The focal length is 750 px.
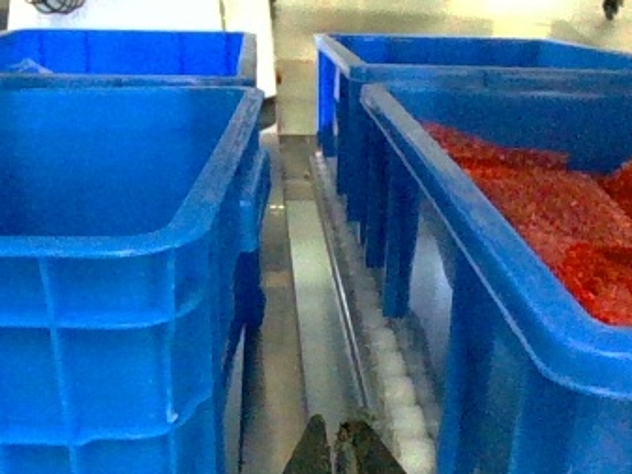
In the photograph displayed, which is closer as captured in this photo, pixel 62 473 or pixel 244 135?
pixel 62 473

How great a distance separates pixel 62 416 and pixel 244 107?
0.897 feet

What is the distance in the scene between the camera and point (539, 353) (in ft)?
0.753

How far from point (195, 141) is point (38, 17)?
3.096 feet

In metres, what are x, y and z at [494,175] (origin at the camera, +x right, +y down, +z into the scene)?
(0.146, -0.051, 0.630)

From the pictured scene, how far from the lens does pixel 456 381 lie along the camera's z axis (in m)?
0.393

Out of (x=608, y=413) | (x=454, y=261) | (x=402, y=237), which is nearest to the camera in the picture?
(x=608, y=413)

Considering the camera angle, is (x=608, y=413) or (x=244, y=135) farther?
(x=244, y=135)

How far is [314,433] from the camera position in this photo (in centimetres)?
9.4

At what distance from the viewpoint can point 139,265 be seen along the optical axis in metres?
0.249

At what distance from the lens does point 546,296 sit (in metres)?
0.244

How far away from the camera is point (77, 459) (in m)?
0.272

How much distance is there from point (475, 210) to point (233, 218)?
0.113 metres

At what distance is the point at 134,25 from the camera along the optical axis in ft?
4.510

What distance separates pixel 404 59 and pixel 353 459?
1146 millimetres

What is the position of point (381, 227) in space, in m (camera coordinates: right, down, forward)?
(0.053, -0.008, 0.625)

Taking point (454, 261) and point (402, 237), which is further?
point (402, 237)

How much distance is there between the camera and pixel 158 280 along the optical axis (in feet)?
0.831

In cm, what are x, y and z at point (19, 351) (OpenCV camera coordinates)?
(-10.5, 4.1, 25.6)

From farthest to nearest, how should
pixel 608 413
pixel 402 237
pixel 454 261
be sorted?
pixel 402 237, pixel 454 261, pixel 608 413

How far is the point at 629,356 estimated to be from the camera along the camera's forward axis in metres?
0.213

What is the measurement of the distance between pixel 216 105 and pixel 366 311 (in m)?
0.202

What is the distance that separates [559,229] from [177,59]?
0.691 m
